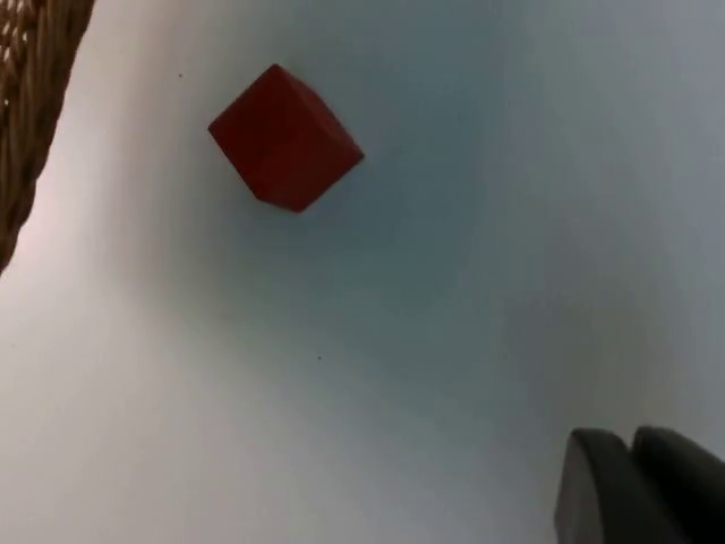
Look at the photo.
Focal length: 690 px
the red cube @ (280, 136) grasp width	6.1 cm
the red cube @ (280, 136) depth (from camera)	34.7 cm
